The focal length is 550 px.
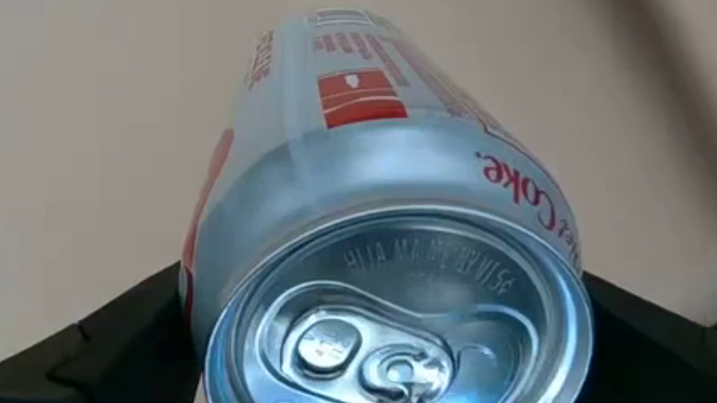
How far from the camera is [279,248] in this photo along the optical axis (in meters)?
0.070

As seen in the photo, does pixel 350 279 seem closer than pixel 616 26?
Yes

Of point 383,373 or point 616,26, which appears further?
point 616,26

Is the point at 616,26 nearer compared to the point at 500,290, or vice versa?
the point at 500,290

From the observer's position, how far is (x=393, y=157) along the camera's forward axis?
7.3cm

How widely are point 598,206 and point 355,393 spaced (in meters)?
0.206

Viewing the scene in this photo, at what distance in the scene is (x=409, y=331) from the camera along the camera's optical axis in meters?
0.078

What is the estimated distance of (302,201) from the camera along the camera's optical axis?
0.072 meters

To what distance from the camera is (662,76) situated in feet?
0.810

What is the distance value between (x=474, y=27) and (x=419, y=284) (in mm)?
186

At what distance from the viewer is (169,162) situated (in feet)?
0.786

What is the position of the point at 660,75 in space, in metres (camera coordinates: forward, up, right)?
(0.247, 0.056, 0.132)

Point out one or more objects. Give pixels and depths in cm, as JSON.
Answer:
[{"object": "silver can", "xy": [366, 304], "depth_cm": 7.5}]

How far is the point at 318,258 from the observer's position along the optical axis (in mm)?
71

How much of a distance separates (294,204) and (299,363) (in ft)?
0.076

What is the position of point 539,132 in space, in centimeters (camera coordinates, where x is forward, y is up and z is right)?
(24.3, 3.0, 7.8)

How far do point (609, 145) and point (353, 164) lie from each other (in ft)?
0.679

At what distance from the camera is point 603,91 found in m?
0.242
